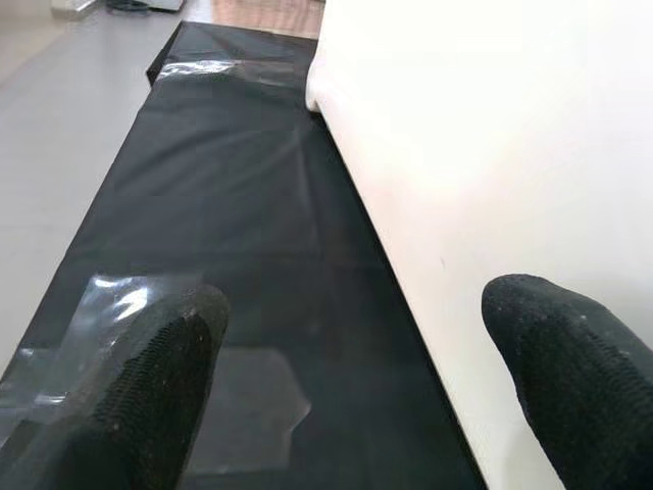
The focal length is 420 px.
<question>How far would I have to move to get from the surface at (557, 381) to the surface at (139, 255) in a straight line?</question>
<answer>~26.2cm</answer>
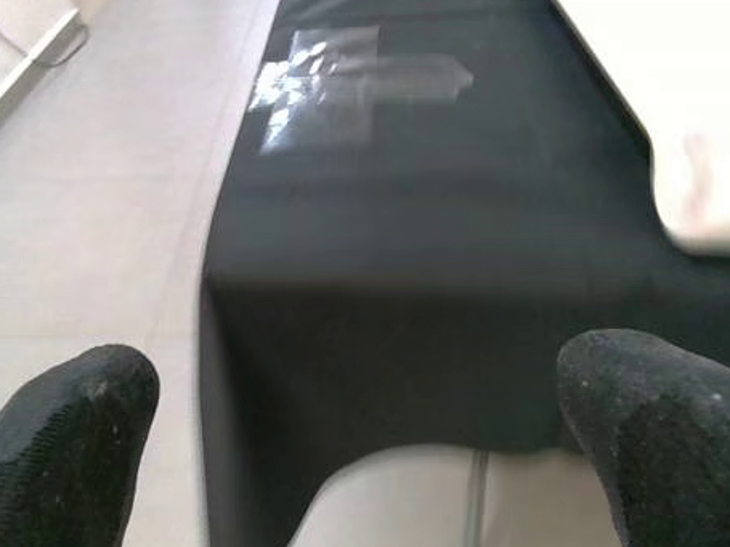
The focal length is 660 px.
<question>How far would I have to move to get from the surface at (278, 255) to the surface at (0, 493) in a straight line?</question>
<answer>~23.0cm</answer>
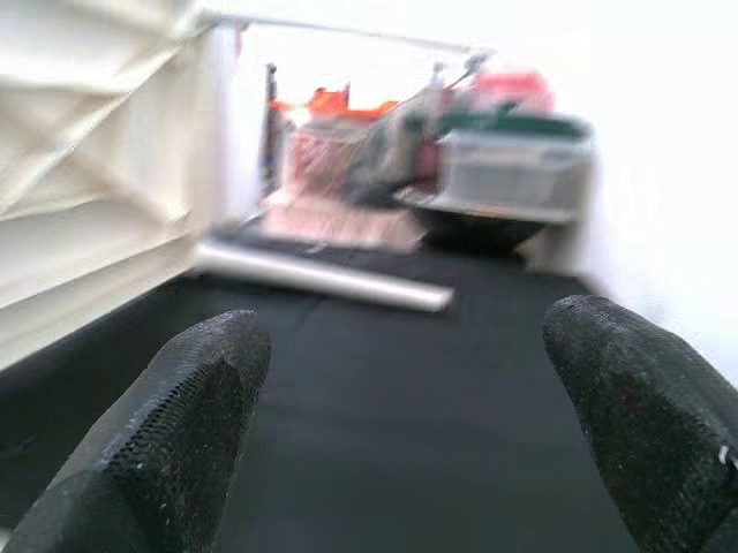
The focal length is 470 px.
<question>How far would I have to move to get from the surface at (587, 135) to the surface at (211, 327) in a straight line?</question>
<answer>~92.3cm</answer>
